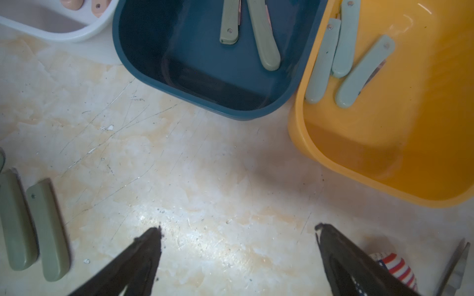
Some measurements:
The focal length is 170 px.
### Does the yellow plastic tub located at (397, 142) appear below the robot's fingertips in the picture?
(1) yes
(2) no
2

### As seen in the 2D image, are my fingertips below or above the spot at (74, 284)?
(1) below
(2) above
2

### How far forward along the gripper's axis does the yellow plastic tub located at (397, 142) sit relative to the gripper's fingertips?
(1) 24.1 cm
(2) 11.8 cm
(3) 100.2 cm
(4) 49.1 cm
2

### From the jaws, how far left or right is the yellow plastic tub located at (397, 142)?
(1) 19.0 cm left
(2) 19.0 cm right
2

